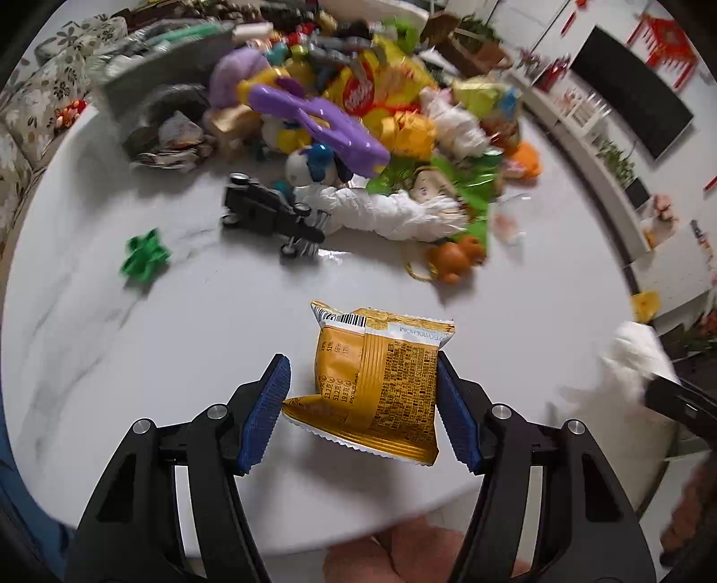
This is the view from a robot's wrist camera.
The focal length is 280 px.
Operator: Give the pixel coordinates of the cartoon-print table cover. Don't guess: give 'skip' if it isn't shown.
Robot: skip
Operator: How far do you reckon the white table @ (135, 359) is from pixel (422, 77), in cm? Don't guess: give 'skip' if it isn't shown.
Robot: 33.0 cm
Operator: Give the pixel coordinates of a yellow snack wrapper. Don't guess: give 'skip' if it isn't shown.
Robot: (381, 377)
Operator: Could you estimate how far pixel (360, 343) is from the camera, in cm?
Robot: 10.7 cm
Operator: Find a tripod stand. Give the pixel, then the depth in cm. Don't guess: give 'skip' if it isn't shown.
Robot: skip
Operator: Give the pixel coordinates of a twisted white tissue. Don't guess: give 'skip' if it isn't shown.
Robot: (395, 211)
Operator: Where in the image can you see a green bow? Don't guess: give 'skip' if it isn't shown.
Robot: (144, 258)
